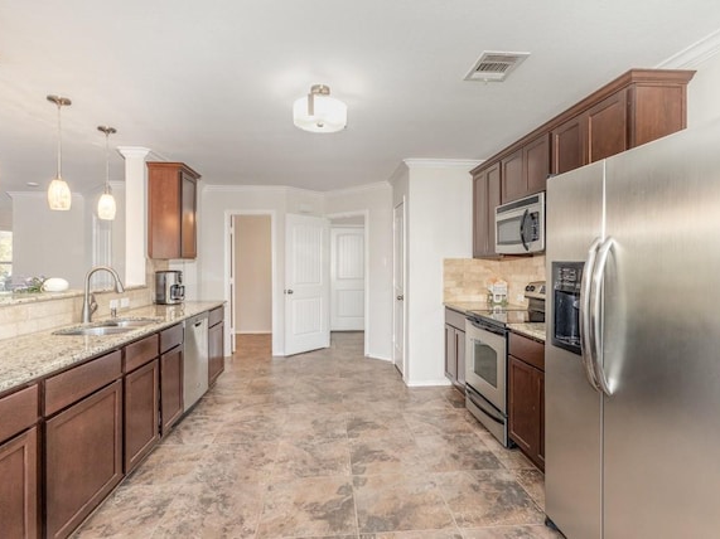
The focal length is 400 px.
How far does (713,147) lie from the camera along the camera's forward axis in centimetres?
117

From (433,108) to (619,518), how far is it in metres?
2.55

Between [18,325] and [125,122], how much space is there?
5.66 feet

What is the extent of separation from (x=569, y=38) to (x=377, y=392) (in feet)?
11.0

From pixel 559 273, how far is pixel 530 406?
1076 mm

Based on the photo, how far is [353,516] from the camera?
6.84 feet

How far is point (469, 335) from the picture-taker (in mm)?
3470

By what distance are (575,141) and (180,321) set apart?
3117 mm

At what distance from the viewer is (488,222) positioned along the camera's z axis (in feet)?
13.1

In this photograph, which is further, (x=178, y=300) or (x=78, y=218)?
(x=78, y=218)

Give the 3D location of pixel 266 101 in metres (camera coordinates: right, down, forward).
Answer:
(-0.64, -1.15, 2.74)

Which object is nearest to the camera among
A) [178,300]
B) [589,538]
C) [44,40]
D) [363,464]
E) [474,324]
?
[589,538]

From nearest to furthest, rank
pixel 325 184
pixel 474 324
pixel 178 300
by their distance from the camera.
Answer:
pixel 474 324 < pixel 178 300 < pixel 325 184

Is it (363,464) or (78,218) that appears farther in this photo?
(78,218)

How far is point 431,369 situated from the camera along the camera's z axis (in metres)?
4.39

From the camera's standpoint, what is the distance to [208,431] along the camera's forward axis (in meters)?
3.14

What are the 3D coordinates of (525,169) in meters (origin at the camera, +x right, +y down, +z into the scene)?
(1.35, -0.82, 3.30)

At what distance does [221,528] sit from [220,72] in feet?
8.09

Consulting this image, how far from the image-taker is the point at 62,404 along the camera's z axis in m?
1.71

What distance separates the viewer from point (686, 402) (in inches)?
48.6

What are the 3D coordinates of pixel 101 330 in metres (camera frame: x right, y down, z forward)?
(-1.76, 0.42, 2.70)

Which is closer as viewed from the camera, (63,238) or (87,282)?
(87,282)

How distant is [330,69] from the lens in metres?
2.31
